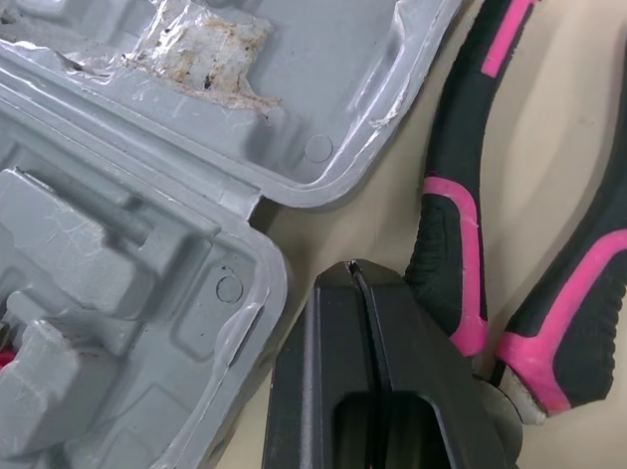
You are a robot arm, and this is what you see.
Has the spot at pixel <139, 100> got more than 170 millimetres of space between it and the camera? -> no
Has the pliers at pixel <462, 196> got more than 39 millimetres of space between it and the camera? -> yes
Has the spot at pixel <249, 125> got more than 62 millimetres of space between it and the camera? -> yes
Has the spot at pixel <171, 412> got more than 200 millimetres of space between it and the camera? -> no
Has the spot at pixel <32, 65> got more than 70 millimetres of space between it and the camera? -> yes
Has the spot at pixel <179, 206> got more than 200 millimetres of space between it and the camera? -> no
